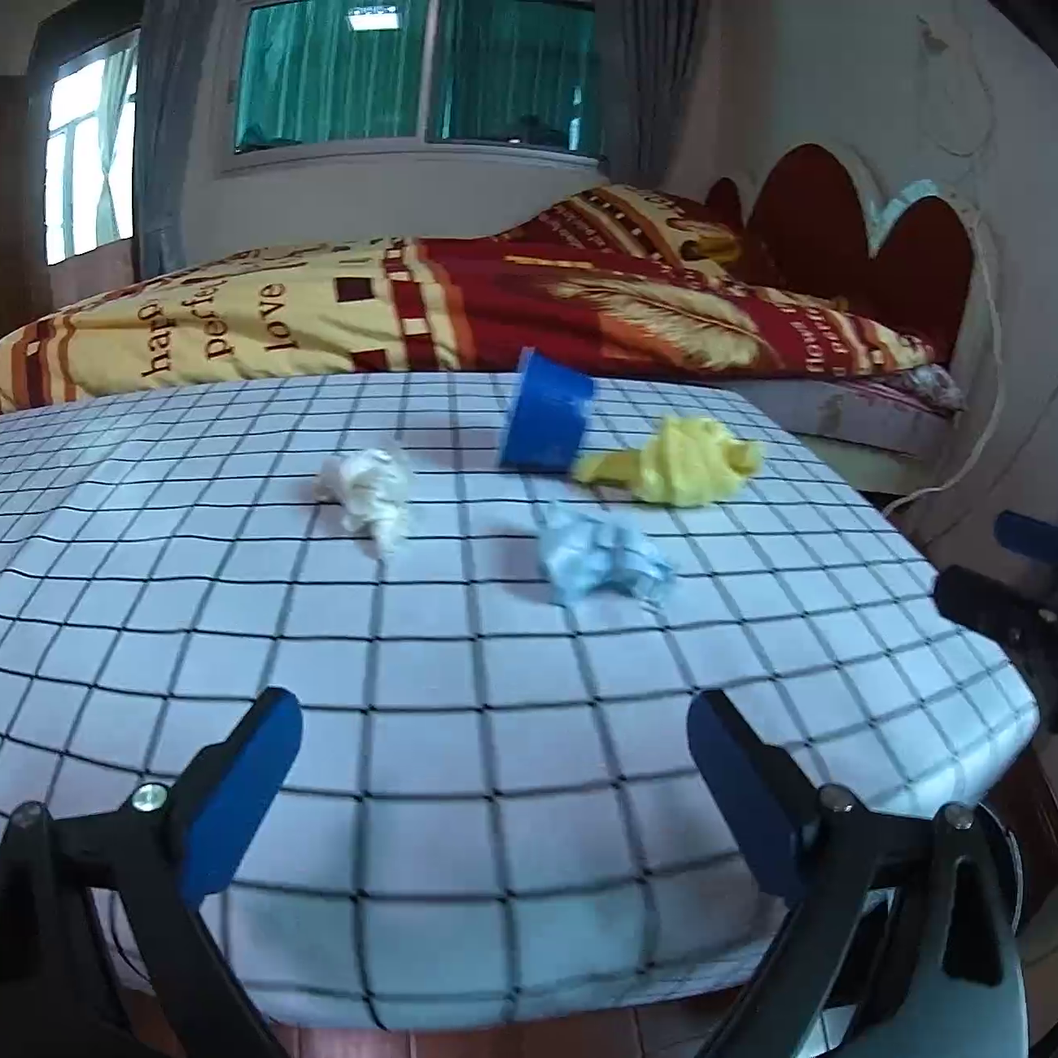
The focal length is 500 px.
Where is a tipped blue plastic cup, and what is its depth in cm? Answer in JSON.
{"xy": [545, 416], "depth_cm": 30.4}
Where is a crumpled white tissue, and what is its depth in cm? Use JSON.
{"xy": [368, 489], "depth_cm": 26.9}
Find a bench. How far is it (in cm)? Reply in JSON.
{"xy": [98, 570], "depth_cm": 23.3}
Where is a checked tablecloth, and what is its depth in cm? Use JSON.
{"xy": [423, 668], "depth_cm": 20.6}
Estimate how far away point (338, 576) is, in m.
0.250
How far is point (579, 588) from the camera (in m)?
0.245
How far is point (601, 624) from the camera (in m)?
0.232
